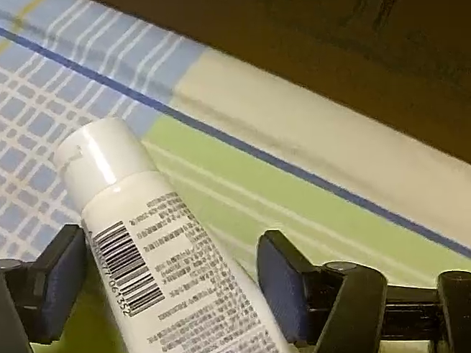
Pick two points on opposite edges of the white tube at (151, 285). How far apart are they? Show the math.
True size ≈ 3.2 cm
Edge pixels: (111, 313), (219, 241)
Apparent size = sqrt((219 - 111)^2 + (313 - 241)^2) = 130 px
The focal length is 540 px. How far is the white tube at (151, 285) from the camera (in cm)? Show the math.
Depth = focal length * true size / apparent size = 540 * 3.2 / 130 = 13.3 cm
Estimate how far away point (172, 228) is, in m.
0.131
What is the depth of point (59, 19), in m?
0.222
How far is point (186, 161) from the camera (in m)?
0.187
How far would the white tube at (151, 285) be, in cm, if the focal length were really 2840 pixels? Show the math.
Depth = focal length * true size / apparent size = 2840 * 3.2 / 130 = 69.9 cm
